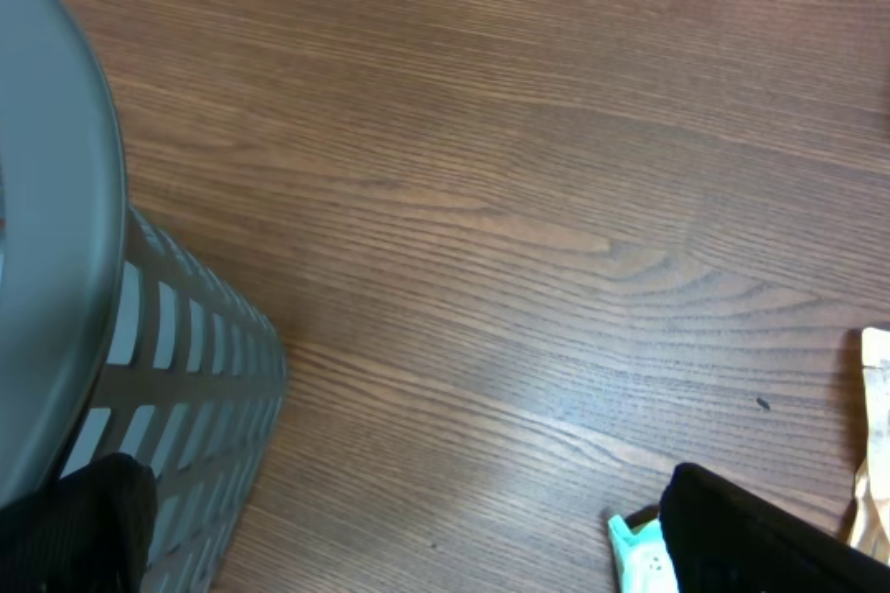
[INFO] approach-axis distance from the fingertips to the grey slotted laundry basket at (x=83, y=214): 0.5 inches
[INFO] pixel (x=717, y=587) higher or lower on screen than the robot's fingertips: lower
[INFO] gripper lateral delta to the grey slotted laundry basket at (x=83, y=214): left 2.0 inches
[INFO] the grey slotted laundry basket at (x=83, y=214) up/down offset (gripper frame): up 1.8 inches
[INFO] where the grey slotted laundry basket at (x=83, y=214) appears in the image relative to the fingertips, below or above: above
